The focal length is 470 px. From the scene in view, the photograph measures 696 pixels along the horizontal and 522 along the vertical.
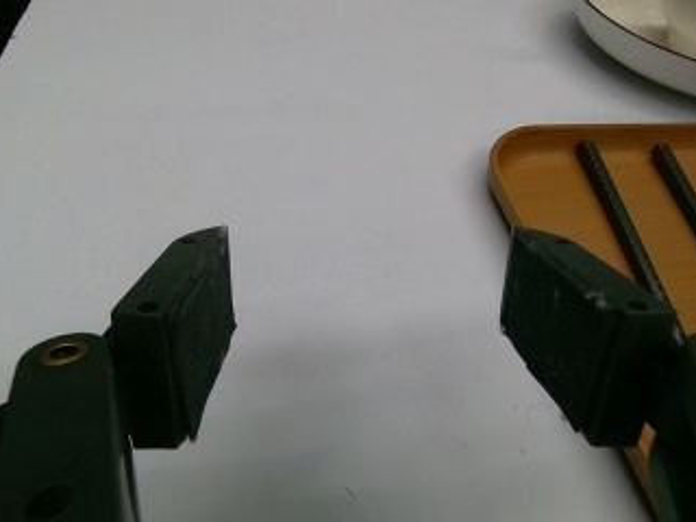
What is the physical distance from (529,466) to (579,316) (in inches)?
2.90

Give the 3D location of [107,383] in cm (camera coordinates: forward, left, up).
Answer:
(6.2, 3.2, -1.7)

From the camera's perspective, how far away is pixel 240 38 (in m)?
0.245

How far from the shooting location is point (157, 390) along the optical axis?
0.233 ft

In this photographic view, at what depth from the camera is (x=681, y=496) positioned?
0.063m

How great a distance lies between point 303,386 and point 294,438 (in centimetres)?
1.5

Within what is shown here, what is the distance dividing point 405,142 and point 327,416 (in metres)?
0.129

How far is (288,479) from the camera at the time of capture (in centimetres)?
11.7

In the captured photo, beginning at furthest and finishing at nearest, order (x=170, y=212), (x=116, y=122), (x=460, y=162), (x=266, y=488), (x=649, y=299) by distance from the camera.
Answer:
(x=460, y=162) > (x=116, y=122) > (x=170, y=212) > (x=266, y=488) > (x=649, y=299)

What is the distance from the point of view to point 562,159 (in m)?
0.218

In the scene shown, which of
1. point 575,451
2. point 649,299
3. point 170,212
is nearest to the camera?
point 649,299

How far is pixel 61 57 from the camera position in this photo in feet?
0.701

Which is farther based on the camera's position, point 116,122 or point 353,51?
point 353,51

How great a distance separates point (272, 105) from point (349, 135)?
0.038 metres

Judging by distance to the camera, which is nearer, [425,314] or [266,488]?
[266,488]

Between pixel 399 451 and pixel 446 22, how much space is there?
266 mm

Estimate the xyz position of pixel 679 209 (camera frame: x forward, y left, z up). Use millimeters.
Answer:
(201, -140, 22)

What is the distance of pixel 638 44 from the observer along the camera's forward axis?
0.827 feet

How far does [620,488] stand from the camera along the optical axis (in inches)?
5.19

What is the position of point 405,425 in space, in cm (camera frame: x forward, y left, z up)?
(13.2, -1.6, -4.6)

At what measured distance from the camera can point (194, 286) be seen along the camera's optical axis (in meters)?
0.079

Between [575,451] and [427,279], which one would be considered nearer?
[575,451]

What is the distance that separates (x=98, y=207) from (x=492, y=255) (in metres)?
0.142
